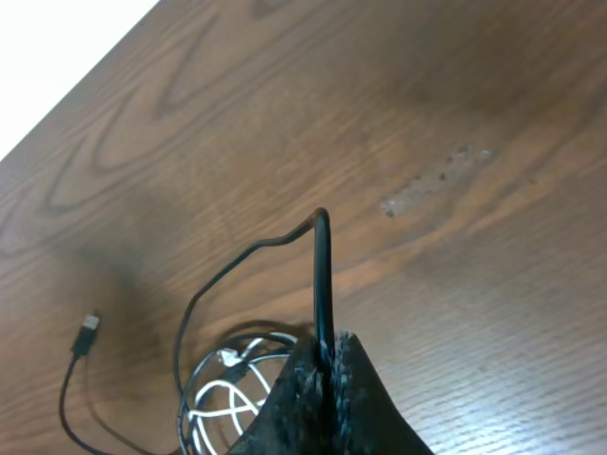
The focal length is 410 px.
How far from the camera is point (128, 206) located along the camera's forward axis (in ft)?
1.380

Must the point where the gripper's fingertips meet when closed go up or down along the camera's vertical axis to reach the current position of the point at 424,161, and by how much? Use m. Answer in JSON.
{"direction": "up", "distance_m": 0.082}

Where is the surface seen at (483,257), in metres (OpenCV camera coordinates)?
(0.120, 0.020, 0.268)

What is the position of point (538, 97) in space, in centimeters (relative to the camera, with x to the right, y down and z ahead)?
(15.2, -8.4, 25.9)

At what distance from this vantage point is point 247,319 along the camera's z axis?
1.143 feet

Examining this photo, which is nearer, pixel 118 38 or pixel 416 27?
pixel 416 27

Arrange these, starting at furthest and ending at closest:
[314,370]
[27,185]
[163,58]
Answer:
1. [27,185]
2. [163,58]
3. [314,370]

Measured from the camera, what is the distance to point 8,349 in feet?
1.631

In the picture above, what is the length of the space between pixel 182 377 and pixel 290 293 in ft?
0.449

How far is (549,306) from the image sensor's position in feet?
0.818

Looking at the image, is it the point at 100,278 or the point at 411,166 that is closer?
the point at 411,166

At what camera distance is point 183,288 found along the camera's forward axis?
0.382m

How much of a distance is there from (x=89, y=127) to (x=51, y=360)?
0.861 ft

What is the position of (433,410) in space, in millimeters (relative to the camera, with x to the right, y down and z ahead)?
(89, 125, 277)

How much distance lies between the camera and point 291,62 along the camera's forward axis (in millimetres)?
344

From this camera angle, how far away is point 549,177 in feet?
0.831

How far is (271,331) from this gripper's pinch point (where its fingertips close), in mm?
249

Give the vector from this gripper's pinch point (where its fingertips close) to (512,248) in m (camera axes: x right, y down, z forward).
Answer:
(0.133, -0.021, 0.166)

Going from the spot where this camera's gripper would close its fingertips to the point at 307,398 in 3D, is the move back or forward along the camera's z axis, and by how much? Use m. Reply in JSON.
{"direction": "back", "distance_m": 0.026}

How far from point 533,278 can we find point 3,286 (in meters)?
0.574

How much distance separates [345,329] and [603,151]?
20.5cm

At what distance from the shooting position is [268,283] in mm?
341

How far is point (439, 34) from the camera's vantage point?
290 mm

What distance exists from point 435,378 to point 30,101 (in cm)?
50.0

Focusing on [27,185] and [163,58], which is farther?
[27,185]

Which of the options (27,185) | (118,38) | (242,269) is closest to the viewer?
(242,269)

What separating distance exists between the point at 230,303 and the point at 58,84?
1.059ft
